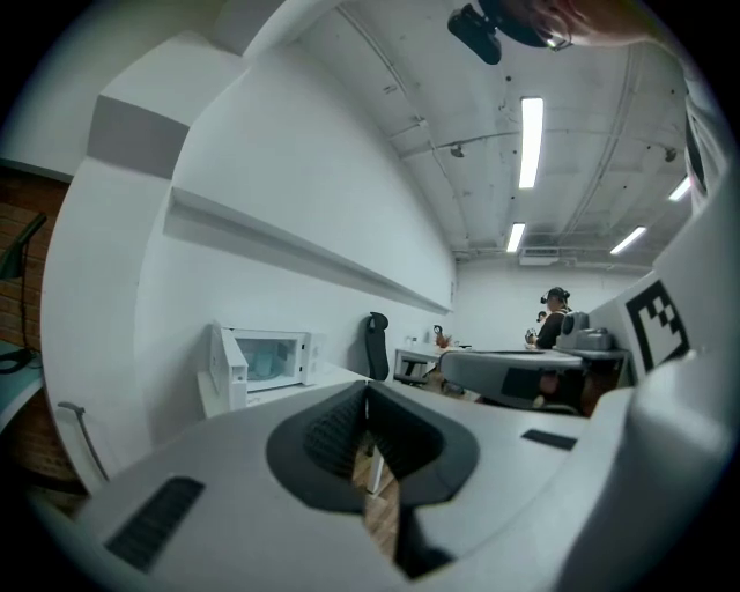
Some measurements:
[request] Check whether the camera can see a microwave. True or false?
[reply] true
